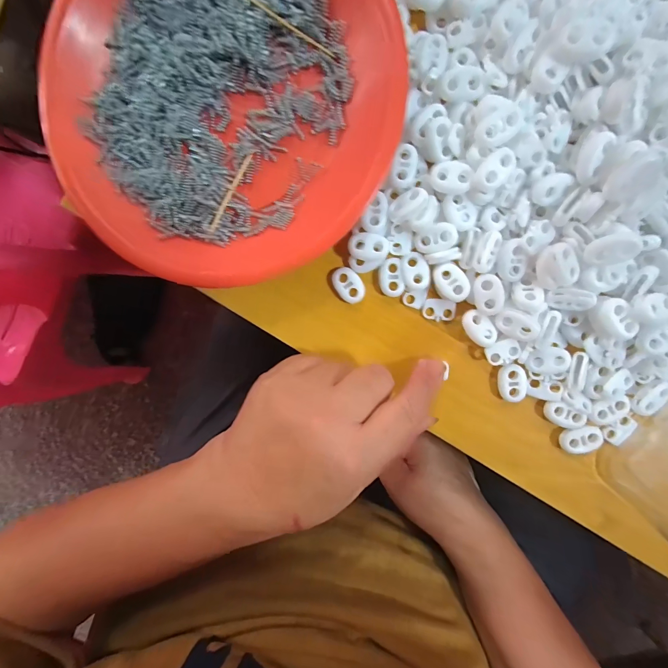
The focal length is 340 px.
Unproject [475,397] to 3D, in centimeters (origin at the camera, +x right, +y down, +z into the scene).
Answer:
(8.5, 3.8, 20.1)

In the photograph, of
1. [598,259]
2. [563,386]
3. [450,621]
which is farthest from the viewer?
[450,621]

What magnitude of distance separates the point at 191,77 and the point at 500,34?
0.163m

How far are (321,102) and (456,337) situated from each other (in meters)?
0.155

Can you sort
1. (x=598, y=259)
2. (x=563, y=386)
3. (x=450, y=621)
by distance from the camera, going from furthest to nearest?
1. (x=450, y=621)
2. (x=563, y=386)
3. (x=598, y=259)

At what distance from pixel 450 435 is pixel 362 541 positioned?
119mm

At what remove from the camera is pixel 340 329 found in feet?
0.679

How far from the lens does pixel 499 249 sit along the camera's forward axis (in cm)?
17.8

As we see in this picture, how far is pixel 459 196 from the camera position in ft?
0.593

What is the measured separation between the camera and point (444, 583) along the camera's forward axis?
249mm

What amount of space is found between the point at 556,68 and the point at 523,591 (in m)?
0.305

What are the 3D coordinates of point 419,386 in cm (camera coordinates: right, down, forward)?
(4.5, 2.8, 17.8)

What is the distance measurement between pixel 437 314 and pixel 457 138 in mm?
92

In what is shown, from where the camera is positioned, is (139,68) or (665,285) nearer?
(665,285)

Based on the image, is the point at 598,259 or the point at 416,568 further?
the point at 416,568

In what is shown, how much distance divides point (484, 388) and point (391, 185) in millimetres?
129

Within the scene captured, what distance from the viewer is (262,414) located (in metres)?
0.167

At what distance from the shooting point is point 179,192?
0.200 meters

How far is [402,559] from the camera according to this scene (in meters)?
0.249

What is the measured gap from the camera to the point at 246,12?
0.181 meters

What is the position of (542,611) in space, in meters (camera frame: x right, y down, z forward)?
(0.141, 0.187, 0.227)

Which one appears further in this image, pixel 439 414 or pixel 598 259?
pixel 439 414

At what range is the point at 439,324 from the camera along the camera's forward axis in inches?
7.79
